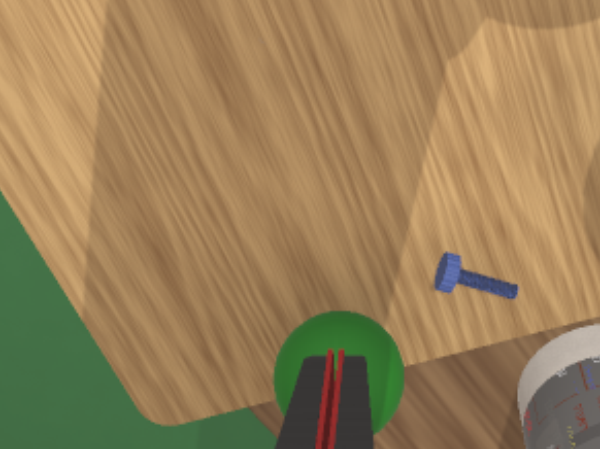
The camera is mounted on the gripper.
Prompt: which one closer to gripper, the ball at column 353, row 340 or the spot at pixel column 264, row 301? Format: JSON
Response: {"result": "ball at column 353, row 340"}

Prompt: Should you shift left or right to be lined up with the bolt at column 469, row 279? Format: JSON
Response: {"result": "right"}

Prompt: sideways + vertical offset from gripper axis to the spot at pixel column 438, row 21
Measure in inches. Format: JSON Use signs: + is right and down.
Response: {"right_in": 0.7, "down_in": -0.5}

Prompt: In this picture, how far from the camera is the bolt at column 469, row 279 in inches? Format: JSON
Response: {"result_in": 9.7}

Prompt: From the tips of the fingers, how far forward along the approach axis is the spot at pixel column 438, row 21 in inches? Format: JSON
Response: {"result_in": 5.0}

